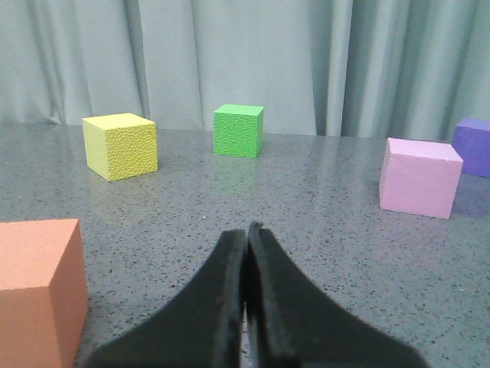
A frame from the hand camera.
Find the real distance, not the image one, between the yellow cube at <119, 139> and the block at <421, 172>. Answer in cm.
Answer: around 30.9cm
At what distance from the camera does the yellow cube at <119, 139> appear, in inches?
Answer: around 16.1in
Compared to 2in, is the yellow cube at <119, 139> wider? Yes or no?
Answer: yes
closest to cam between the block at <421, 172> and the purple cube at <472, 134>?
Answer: the block
